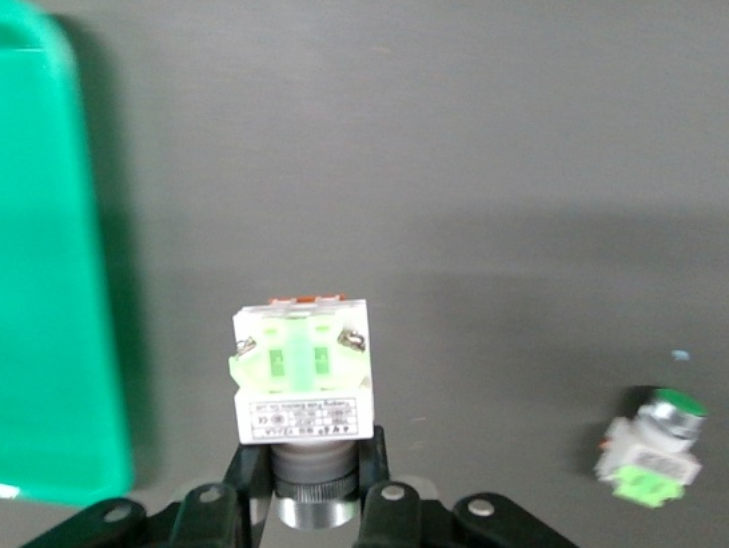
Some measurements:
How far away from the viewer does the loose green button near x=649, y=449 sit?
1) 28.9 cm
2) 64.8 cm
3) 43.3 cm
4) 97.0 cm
1
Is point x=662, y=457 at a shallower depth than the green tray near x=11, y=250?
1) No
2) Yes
2
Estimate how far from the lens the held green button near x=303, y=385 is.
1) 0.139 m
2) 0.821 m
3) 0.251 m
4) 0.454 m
1
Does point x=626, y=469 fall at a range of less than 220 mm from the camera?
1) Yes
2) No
2
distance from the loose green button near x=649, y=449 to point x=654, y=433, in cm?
0.9 cm
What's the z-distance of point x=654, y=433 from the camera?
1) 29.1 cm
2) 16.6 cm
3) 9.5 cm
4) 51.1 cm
1
